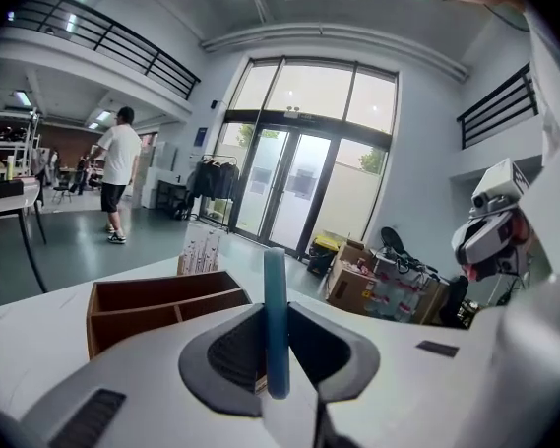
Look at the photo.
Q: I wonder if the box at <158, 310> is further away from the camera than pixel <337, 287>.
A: no
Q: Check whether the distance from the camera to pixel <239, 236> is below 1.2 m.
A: no
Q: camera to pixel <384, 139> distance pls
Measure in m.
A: The scene depth at pixel <384, 139> is 2.21 m.
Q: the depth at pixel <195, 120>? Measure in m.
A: In camera coordinates, pixel <195, 120> has a depth of 2.90 m.
